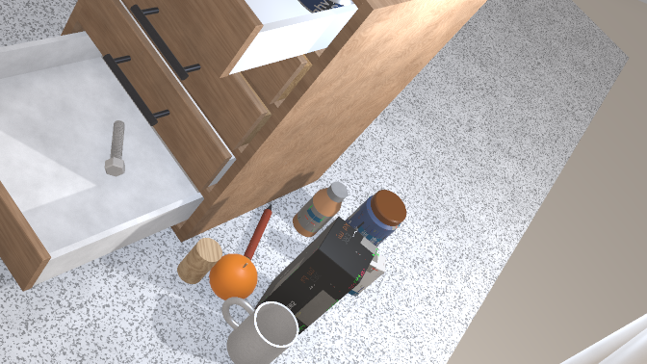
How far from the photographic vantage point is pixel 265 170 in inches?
46.62

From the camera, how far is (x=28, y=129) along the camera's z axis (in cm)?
117.8

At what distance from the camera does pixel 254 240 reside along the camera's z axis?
1286 millimetres

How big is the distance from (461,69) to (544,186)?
1.040ft

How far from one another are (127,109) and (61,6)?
8.47 inches

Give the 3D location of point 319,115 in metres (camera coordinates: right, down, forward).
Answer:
(-0.005, -0.087, 1.116)

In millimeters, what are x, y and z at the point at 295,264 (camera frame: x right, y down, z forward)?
(-39, 114, 1188)

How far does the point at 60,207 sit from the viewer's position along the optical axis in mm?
1135

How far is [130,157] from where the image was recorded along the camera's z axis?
4.080ft

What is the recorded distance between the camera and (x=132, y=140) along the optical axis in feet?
4.145

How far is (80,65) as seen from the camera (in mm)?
1291

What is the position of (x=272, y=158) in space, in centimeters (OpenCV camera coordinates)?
(-6.7, -3.1, 115.4)

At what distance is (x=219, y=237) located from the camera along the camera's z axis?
1270 mm

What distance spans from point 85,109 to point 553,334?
78.88 inches

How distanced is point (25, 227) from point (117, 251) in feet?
0.586

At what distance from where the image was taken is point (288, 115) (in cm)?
103.1

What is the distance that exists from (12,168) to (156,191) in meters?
0.196

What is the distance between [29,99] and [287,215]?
41.9 cm
